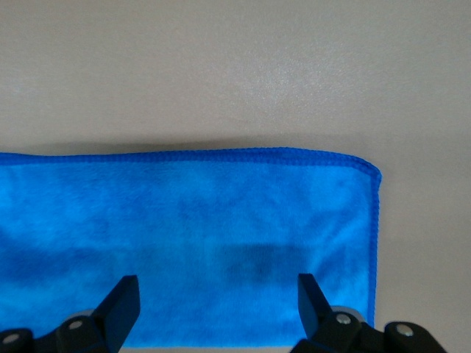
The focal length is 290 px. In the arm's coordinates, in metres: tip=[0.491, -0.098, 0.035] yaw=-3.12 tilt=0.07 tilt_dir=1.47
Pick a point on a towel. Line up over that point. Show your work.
Towel: at (191, 236)
Spot straight below the gripper: (220, 262)
Offset right in the image ≈ -0.019 m
Offset up in the image ≈ 0.018 m
Image right, in the arm's axes = (cos(yaw), sin(yaw)) = (cos(-3.12), sin(-3.12)) = (-1.000, -0.022)
Image up, in the arm's axes = (-sin(yaw), cos(yaw)) = (0.022, -1.000)
Move = offset right × image right + offset up × image up = -0.019 × (-1.000, -0.022) + 0.018 × (0.022, -1.000) = (0.019, -0.018) m
New position = tip + move = (0.491, -0.098) + (0.019, -0.018) = (0.510, -0.116) m
Length of the move = √(0.019² + (-0.018)²) = 0.026 m
Lined up to begin with (within 0.02 m)? 0.026 ≥ 0.02, so no
